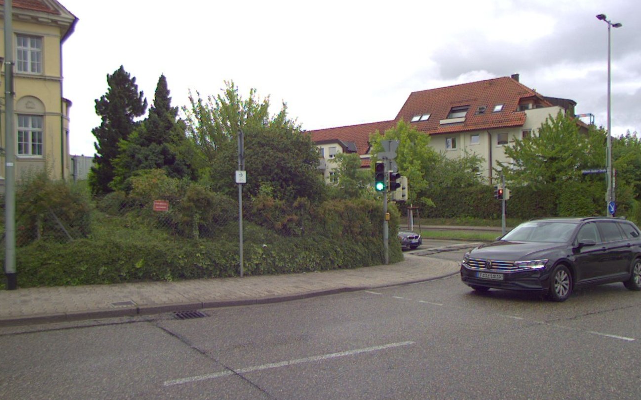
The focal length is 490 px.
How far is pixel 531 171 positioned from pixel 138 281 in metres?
34.2

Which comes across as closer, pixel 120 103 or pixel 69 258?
pixel 69 258

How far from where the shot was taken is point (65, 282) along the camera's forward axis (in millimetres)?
8329

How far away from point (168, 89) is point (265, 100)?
5368mm

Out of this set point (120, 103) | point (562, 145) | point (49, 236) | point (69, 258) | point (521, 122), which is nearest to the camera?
point (69, 258)

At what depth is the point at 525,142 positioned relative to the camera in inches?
1464

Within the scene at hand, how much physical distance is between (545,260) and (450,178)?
122 ft

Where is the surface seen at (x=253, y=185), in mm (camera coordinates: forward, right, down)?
(13617, -1899, -398)

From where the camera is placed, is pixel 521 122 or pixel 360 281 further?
pixel 521 122

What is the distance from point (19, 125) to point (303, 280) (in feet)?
53.8

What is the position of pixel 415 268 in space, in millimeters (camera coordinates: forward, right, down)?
(13116, 2498, 1733)

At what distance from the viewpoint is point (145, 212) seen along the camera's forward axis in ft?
38.1

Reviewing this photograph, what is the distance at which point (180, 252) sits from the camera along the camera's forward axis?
9.66 m

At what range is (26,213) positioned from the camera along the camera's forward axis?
899 centimetres

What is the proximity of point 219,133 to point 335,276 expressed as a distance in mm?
7597

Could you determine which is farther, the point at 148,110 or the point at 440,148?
the point at 440,148

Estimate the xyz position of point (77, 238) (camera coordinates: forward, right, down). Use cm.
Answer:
(866, -446, 68)

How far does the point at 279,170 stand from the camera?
12.8 m

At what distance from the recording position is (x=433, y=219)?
43700 mm

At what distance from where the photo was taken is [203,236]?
10922 mm

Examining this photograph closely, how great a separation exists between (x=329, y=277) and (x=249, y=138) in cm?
488

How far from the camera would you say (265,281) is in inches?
375

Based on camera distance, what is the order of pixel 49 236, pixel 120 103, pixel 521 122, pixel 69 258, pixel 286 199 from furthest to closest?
pixel 521 122, pixel 120 103, pixel 286 199, pixel 49 236, pixel 69 258
